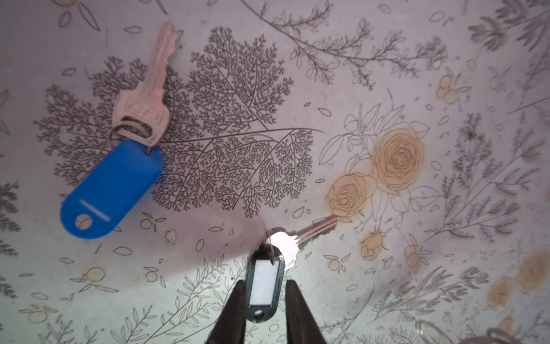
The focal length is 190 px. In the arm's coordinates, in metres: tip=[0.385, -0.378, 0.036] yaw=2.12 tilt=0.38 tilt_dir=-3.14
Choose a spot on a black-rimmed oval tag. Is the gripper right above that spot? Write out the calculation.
Black-rimmed oval tag: pixel (263, 283)
Where the gripper would land: (257, 266)
Offset right in the picture ≈ 0.004 m
Offset up in the picture ≈ -0.012 m
Picture right, in the arm's axes = (cos(yaw), sin(yaw)) = (cos(2.12), sin(2.12)) = (-0.522, 0.853)
Picture up, in the arm's axes = (-sin(yaw), cos(yaw)) = (-0.853, -0.522)
Move = offset right × picture right + offset up × picture up = 0.004 × (-0.522, 0.853) + (-0.012) × (-0.853, -0.522) = (0.008, 0.010) m
New position = tip + move = (0.385, -0.378) + (0.008, 0.010) = (0.393, -0.368) m
Length of the move = √(0.008² + 0.010²) = 0.013 m
Lined up (within 0.02 m)? 0.013 < 0.02, so yes
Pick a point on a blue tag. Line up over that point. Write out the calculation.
Blue tag: pixel (112, 191)
Where the gripper would land: (257, 266)
Offset right in the picture ≈ -0.067 m
Offset up in the picture ≈ 0.047 m
Picture right, in the arm's axes = (cos(yaw), sin(yaw)) = (cos(2.12), sin(2.12)) = (-0.522, 0.853)
Picture up, in the arm's axes = (-sin(yaw), cos(yaw)) = (-0.853, -0.522)
Move = offset right × picture right + offset up × picture up = -0.067 × (-0.522, 0.853) + 0.047 × (-0.853, -0.522) = (-0.005, -0.082) m
New position = tip + move = (0.385, -0.378) + (-0.005, -0.082) = (0.380, -0.460) m
Length of the move = √((-0.005)² + (-0.082)²) = 0.082 m
Lined up already (within 0.02 m)? 0.082 ≥ 0.02, so no
